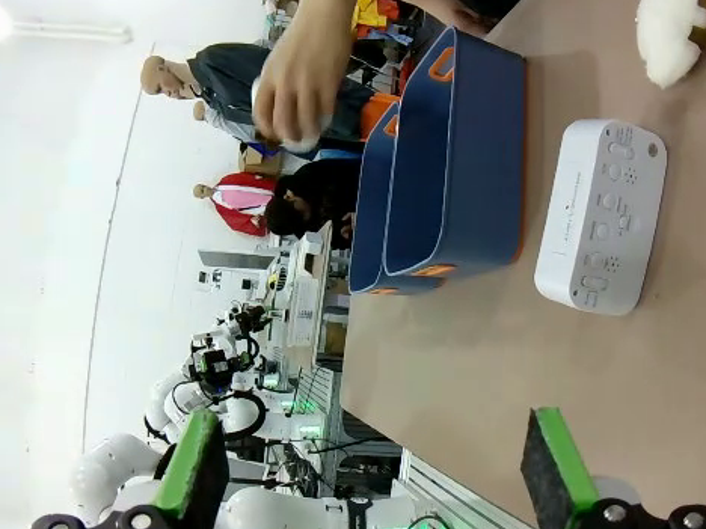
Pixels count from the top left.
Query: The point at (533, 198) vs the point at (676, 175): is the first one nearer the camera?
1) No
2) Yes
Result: 1)
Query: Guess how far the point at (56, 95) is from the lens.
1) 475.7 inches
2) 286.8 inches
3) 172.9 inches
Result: 3)
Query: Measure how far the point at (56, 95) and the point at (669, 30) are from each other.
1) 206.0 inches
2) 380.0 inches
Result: 1)
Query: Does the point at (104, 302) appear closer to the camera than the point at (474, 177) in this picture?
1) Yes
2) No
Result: 2)
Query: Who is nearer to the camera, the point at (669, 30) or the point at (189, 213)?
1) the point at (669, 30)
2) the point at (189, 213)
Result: 1)
